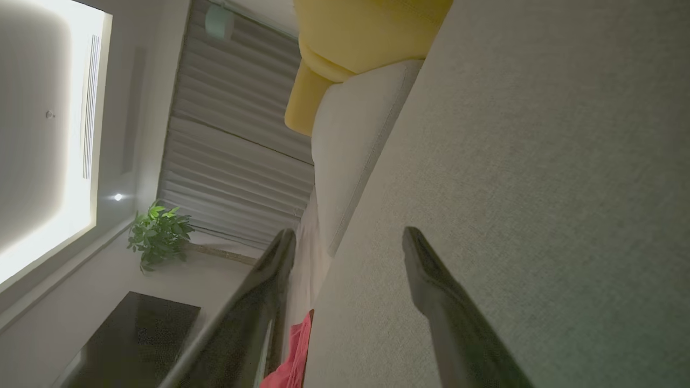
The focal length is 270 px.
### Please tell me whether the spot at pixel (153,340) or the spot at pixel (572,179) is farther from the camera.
the spot at pixel (153,340)

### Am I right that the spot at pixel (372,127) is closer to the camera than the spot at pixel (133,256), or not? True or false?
true

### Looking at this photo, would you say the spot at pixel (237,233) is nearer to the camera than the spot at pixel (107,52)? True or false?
false

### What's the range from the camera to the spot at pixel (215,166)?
about 3.80m

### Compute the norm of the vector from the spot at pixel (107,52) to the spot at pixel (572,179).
about 3.43m

